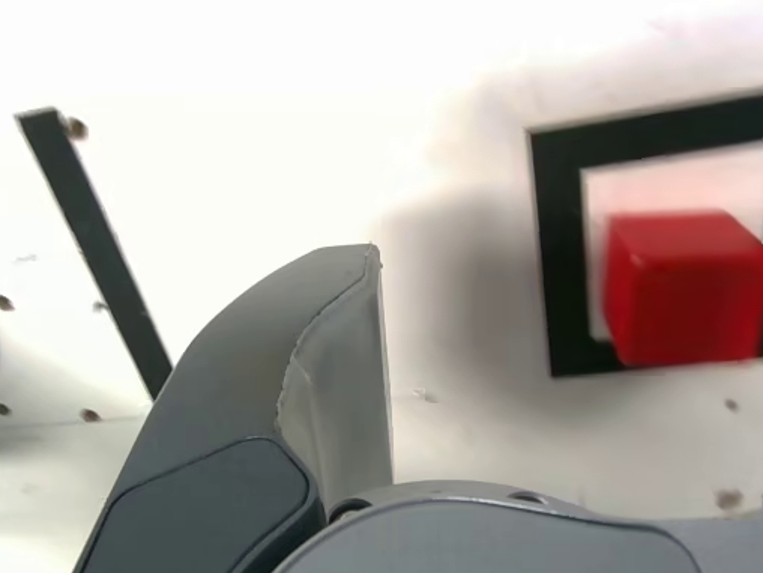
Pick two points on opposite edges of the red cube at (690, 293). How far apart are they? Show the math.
True span: about 5.3 cm
Edges: (690, 212), (690, 363)
Apparent span = 363 - 212 = 151 px
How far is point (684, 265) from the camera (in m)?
0.177
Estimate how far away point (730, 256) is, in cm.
17.6
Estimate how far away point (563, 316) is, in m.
0.234
